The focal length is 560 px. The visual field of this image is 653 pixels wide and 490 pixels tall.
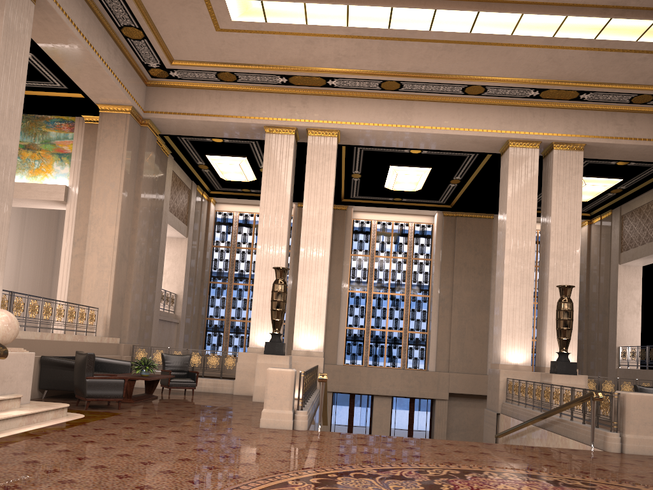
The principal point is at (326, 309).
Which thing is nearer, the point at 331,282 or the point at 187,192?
the point at 187,192

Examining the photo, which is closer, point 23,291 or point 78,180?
point 78,180

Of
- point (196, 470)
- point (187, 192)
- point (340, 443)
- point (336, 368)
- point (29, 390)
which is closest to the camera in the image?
point (196, 470)

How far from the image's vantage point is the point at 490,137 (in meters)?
13.2

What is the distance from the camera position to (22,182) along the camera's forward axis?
13340 mm

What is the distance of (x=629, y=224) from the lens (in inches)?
683

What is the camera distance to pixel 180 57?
40.4 feet

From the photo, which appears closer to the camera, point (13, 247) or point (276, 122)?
point (276, 122)

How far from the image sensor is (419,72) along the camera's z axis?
1230 centimetres

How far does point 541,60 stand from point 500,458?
8824 mm

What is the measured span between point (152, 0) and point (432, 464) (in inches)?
378

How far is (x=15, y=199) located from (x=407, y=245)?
41.3 feet

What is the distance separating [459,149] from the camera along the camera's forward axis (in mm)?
14039

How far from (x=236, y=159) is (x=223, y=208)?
4.87 m

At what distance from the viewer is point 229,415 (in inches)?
346

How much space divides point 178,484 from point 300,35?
9.71 m

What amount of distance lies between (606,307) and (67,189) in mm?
16303

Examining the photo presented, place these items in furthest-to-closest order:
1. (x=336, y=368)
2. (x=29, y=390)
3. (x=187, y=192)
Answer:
(x=336, y=368) → (x=187, y=192) → (x=29, y=390)

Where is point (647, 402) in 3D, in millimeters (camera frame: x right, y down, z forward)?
(4293, 1248, 7512)

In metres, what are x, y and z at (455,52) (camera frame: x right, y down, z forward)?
(2.62, -5.22, 11.41)

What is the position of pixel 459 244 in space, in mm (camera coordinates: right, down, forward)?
(4692, -2287, 19824)

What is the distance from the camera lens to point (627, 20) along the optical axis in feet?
32.8

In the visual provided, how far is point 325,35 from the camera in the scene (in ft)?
36.4
